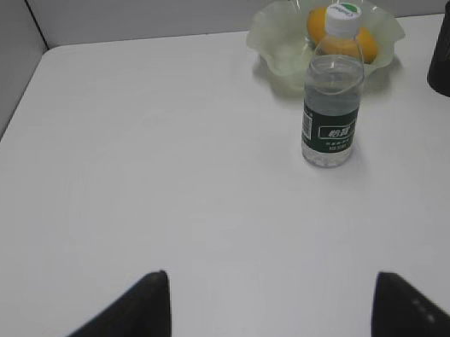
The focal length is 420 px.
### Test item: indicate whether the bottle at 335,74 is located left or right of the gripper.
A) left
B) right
B) right

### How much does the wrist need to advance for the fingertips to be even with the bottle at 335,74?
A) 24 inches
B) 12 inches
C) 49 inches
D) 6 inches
B) 12 inches

